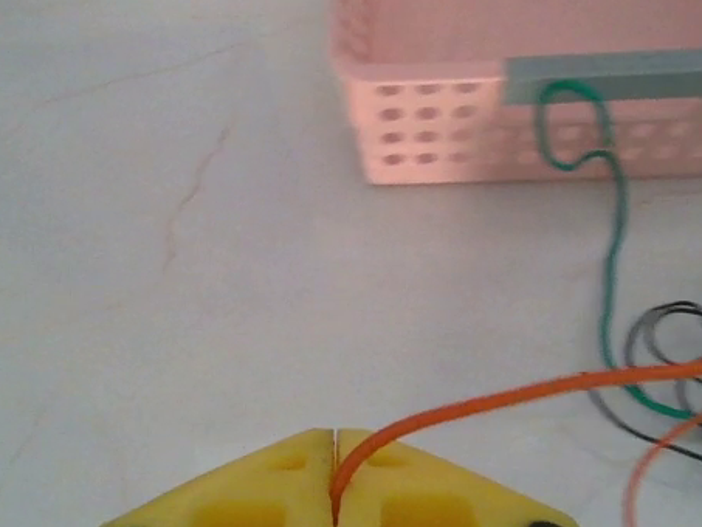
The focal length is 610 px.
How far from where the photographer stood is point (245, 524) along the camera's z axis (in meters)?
0.074

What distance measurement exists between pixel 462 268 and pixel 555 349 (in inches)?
2.00

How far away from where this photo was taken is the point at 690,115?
237 mm

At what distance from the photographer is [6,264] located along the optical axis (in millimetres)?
296

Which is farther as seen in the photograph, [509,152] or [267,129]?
[267,129]

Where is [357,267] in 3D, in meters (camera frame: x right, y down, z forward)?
(0.003, 0.002, 0.276)

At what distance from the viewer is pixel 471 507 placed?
2.78 inches

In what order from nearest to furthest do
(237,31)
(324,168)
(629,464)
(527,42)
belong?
1. (629,464)
2. (324,168)
3. (527,42)
4. (237,31)

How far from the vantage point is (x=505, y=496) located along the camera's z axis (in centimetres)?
7.2

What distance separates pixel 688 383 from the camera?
23.6 centimetres

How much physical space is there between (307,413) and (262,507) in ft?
0.574

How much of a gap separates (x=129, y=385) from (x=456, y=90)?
0.592ft

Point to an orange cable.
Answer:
(513,400)

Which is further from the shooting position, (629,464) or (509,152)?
(509,152)

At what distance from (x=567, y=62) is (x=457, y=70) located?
0.124 ft

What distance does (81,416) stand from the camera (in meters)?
0.254

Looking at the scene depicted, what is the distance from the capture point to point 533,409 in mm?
237

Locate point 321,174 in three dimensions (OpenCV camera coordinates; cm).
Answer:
(-1.5, -4.5, 30.4)
